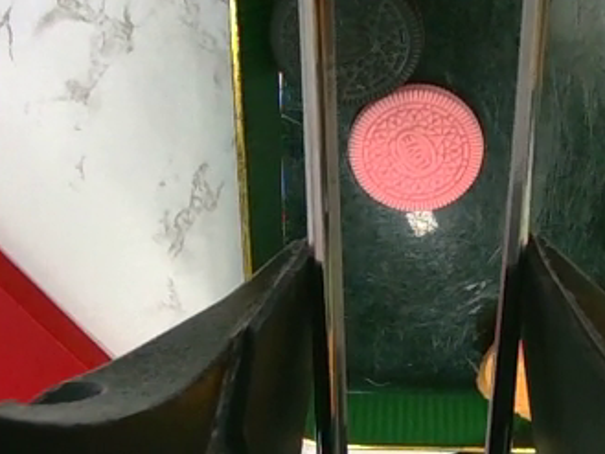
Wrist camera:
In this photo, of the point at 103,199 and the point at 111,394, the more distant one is the point at 103,199.
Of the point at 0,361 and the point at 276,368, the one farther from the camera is the point at 0,361.
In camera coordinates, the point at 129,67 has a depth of 24.5 cm.
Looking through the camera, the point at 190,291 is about 28.7 cm away.
